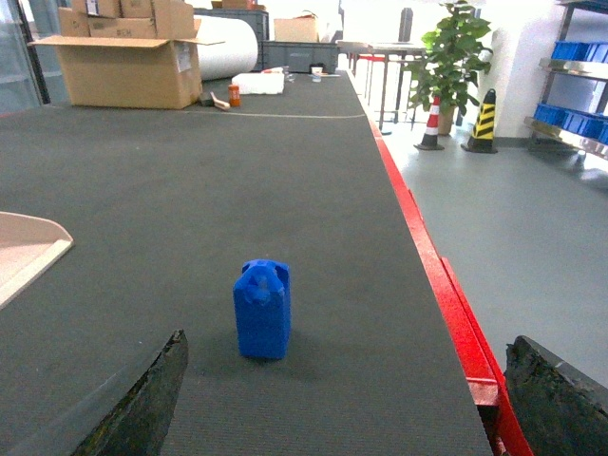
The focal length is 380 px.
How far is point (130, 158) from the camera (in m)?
0.945
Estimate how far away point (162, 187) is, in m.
0.778
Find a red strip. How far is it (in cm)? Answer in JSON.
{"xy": [432, 276], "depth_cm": 50.1}
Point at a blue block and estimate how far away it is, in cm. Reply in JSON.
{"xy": [262, 310], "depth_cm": 33.7}
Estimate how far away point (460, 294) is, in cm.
46.5
